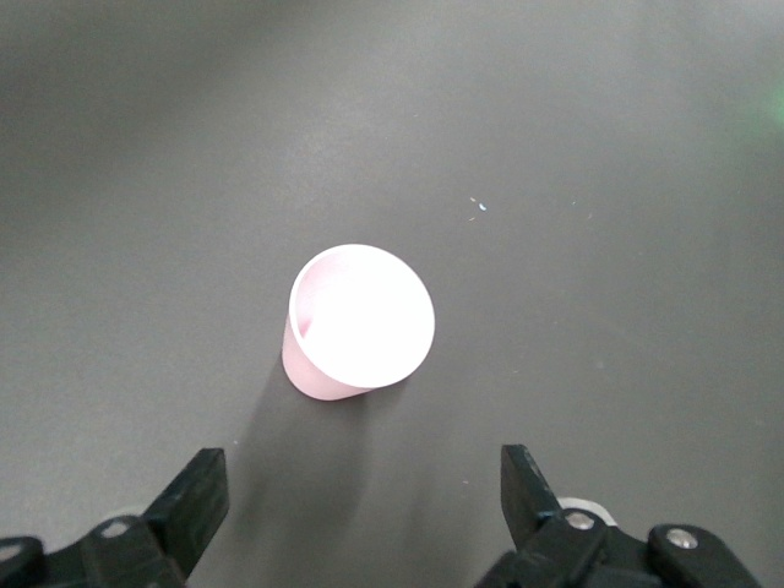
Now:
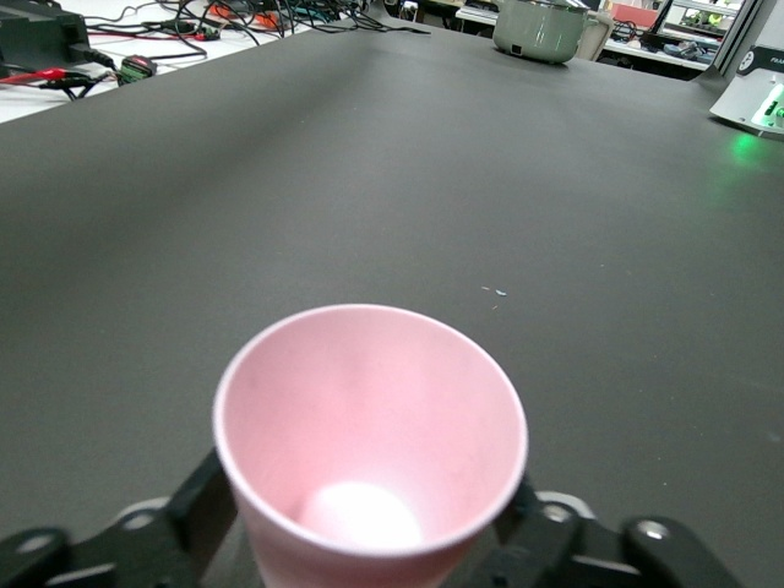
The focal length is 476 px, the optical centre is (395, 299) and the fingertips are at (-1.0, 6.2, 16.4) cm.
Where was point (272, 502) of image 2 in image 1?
[294, 322]
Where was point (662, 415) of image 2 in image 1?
[540, 332]
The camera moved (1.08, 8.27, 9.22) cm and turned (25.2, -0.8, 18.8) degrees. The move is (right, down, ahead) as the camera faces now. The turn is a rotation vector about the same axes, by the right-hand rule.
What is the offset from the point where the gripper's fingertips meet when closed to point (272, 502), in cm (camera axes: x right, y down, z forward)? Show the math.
Match in image 1: (294, 322)
Lens distortion: small
Corrected for the turn = (294, 322) rotated by (-25.2, 0.8, -18.8) degrees = (339, 585)
Shift in y = 585 - 502 = 83 px
Pixels from centre = 585 - 299 = 286 px
Depth = (focal length * move down - pixels from centre * move ahead) / shift = (476 * 8.27 - 286 * 9.22) / 83 = (3936.52 - 2636.92) / 83 = 1299.6 / 83 = 15.7 cm
Right of the camera = (x - centre x) * depth / focal length = (272 - 395) * 15.7 / 476 = -4.1 cm
Down from the camera = (y - centre y) * depth / focal length = (502 - 299) * 15.7 / 476 = 6.7 cm
Offset = (right, down, depth) - fingertips = (-4.1, 6.7, 15.7) - (-1.0, 6.2, 16.4) = (-3.1, 0.5, -0.7) cm
Is that point where the fingertips would close? maybe
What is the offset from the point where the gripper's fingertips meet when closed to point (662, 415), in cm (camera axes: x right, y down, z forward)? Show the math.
Match in image 1: (540, 332)
Lens distortion: small
Corrected for the turn = (540, 332) rotated by (-25.2, 0.8, -18.8) degrees = (605, 501)
Shift in y = 501 - 415 = 86 px
Pixels from centre = 501 - 299 = 202 px
Depth = (focal length * move down - pixels from centre * move ahead) / shift = (476 * 8.27 - 202 * 9.22) / 86 = (3936.52 - 1862.44) / 86 = 2074.08 / 86 = 24.1 cm
Right of the camera ~ 13.6 cm
Down from the camera ~ 6.0 cm
Offset = (right, down, depth) - fingertips = (13.6, 6.0, 24.1) - (-1.0, 6.2, 16.4) = (14.6, -0.2, 7.7) cm
Is that point where the fingertips would close? no
